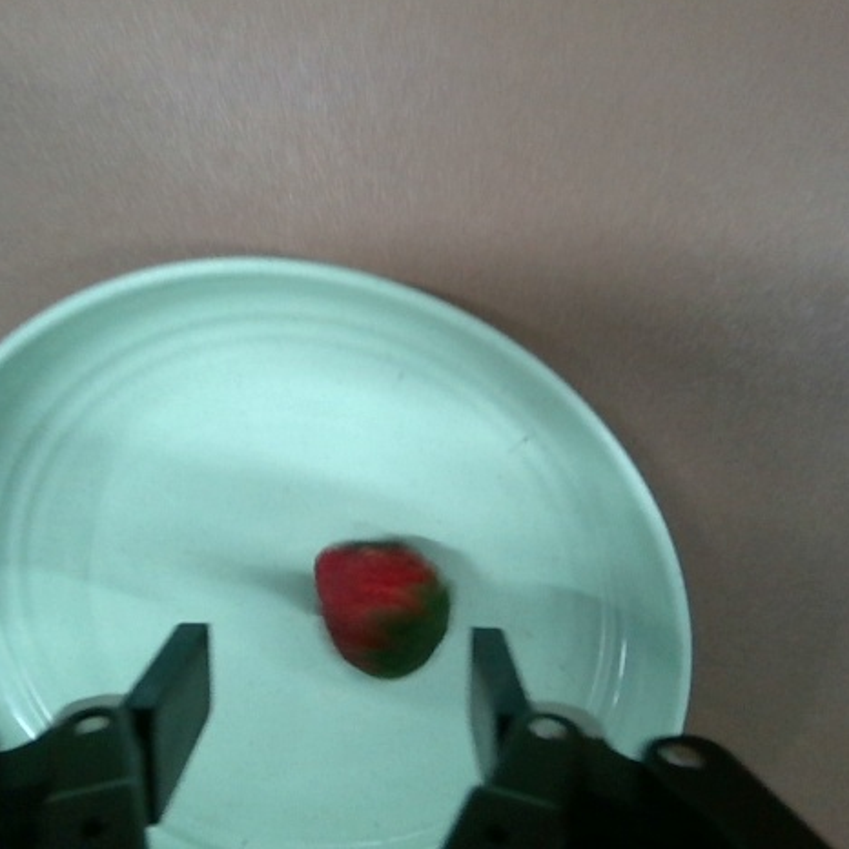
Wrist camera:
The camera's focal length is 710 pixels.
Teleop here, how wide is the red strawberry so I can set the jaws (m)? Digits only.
0.032
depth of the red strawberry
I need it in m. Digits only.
0.173
